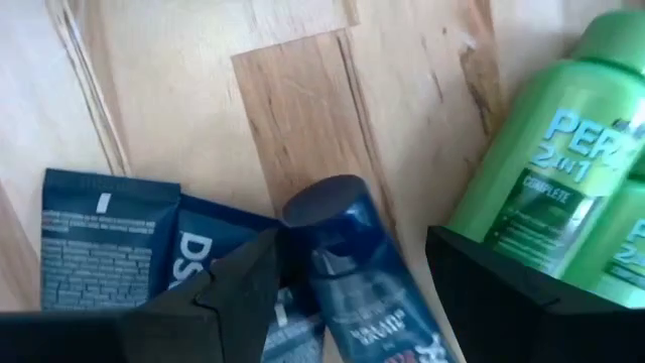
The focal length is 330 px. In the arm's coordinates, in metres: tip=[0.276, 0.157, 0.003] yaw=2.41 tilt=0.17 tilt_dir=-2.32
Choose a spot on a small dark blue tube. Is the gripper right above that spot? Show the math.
Small dark blue tube: at (352, 263)
Spot straight below the gripper: (360, 238)
Offset right in the picture ~ -0.004 m
Offset up in the picture ~ -0.003 m
Picture right, in the arm's axes = (cos(yaw), sin(yaw)) = (cos(2.41), sin(2.41)) = (-0.744, 0.668)
Picture up, in the arm's axes = (-sin(yaw), cos(yaw)) = (-0.668, -0.744)
Move = offset right * picture right + offset up * picture up = -0.004 * (-0.744, 0.668) + (-0.003) * (-0.668, -0.744) = (0.005, 0.000) m
Target = tip + move = (0.276, 0.157) + (0.005, 0.000) = (0.281, 0.157) m
Distance to move = sqrt(0.005**2 + 0.000**2) = 0.005 m
Lined up (within 0.02 m)? 0.005 < 0.02, so yes
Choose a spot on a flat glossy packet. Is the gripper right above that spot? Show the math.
Flat glossy packet: at (106, 237)
Spot straight below the gripper: (360, 238)
Offset right in the picture ~ -0.083 m
Offset up in the picture ~ 0.001 m
Picture right, in the arm's axes = (cos(yaw), sin(yaw)) = (cos(2.41), sin(2.41)) = (-0.744, 0.668)
Picture up, in the arm's axes = (-sin(yaw), cos(yaw)) = (-0.668, -0.744)
Move = offset right * picture right + offset up * picture up = -0.083 * (-0.744, 0.668) + 0.001 * (-0.668, -0.744) = (0.061, -0.056) m
Target = tip + move = (0.276, 0.157) + (0.061, -0.056) = (0.337, 0.101) m
Distance to move = sqrt(0.061**2 + (-0.056)**2) = 0.083 m
Lined up (within 0.02 m)? 0.083 >= 0.02, so no
